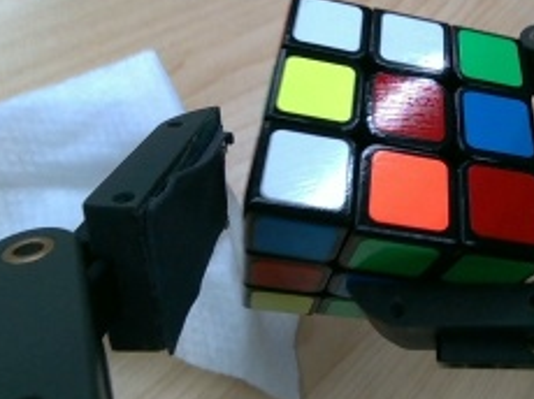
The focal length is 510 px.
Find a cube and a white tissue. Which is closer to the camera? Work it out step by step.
Cube: at (409, 112), depth ~ 10.5 cm
White tissue: at (49, 142), depth ~ 16.8 cm
Depths: 10.5 < 16.8
Closer to the camera: cube
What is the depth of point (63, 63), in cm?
21.4
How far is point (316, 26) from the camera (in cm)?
11.4
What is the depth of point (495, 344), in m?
0.100
